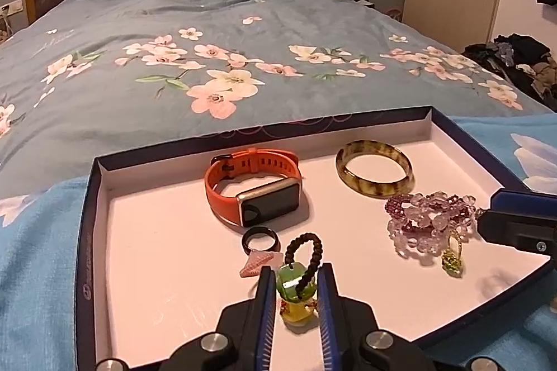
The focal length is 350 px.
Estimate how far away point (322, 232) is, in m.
0.22
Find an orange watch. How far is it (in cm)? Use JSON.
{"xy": [260, 204], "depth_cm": 21.2}
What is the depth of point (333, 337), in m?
0.08
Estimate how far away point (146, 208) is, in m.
0.23
